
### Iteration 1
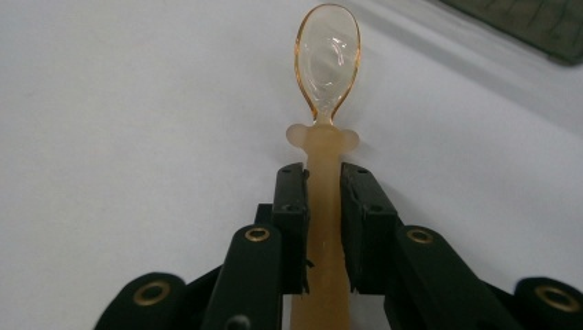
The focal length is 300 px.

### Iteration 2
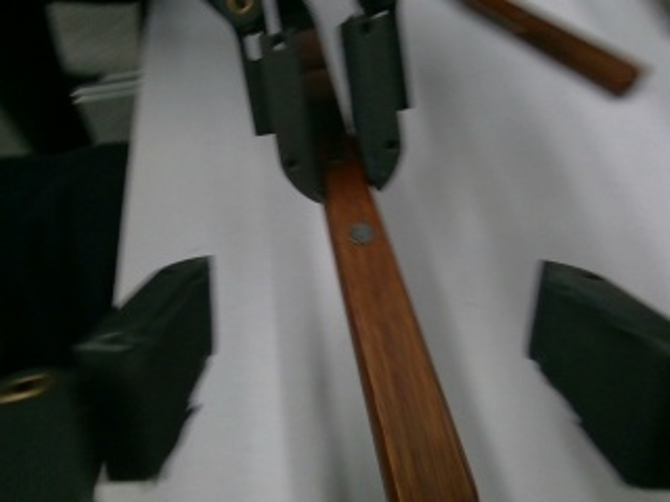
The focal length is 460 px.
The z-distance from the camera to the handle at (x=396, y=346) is 3.8 in.
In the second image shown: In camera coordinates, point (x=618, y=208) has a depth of 7.0 in.
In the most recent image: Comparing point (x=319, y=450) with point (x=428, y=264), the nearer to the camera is point (x=319, y=450).
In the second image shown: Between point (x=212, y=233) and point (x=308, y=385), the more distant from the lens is point (x=212, y=233).
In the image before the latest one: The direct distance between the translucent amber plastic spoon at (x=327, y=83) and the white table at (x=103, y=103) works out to 4.0 in.
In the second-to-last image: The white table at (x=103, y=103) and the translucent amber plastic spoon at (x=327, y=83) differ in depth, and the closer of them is the translucent amber plastic spoon.
